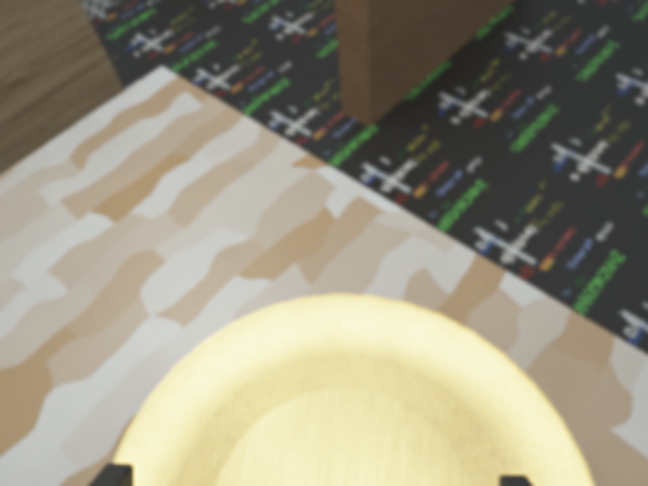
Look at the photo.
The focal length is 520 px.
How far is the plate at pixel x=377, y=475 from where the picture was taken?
0.255 m

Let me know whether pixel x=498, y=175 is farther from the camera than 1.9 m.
no

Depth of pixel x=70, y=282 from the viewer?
0.344 m

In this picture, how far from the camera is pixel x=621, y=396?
0.272 m

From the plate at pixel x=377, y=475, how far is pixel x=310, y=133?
1.299 m

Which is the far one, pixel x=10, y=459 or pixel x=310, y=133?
pixel x=310, y=133

